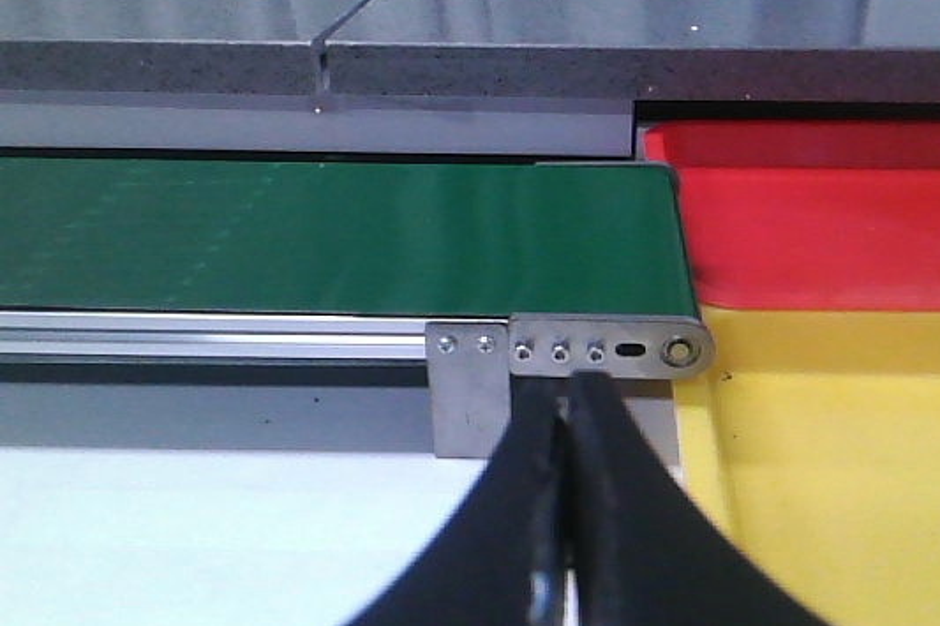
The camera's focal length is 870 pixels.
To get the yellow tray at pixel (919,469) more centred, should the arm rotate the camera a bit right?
Yes.
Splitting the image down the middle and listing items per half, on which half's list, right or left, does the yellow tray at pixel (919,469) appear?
Right.
